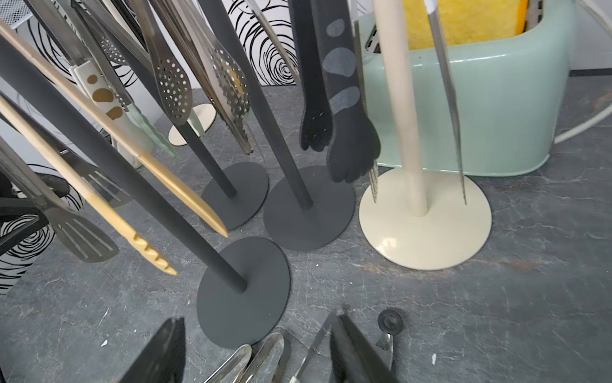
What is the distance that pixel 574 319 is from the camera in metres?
0.305

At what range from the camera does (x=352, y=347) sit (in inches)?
3.32

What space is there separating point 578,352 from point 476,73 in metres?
0.228

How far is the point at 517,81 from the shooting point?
28.8cm

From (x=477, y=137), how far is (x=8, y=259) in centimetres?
93.8

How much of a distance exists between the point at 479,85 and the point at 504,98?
0.080 ft

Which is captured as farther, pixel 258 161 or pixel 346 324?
pixel 258 161

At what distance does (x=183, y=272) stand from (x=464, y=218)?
0.389 meters

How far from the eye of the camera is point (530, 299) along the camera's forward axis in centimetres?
32.1

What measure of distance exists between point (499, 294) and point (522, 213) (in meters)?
0.091

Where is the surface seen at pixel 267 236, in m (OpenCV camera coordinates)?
(-0.061, 0.061, 0.447)

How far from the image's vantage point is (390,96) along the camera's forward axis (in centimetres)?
26.4

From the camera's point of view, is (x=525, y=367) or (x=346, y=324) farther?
(x=525, y=367)

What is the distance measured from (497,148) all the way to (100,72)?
43.2 centimetres

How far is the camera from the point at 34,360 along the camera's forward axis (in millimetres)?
446

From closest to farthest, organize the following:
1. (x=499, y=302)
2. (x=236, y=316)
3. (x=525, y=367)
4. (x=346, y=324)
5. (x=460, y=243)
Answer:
(x=346, y=324)
(x=525, y=367)
(x=499, y=302)
(x=460, y=243)
(x=236, y=316)

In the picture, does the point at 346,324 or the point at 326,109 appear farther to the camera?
the point at 326,109

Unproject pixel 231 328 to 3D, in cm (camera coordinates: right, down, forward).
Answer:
(-9.7, 15.9, 37.9)

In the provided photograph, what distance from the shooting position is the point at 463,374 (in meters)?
0.303

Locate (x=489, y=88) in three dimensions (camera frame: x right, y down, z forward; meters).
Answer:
(0.166, -0.090, 0.300)

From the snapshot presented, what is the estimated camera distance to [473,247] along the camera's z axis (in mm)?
355

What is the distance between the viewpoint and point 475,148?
1.166ft

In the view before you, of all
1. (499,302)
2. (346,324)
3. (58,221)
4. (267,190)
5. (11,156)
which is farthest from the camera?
(267,190)
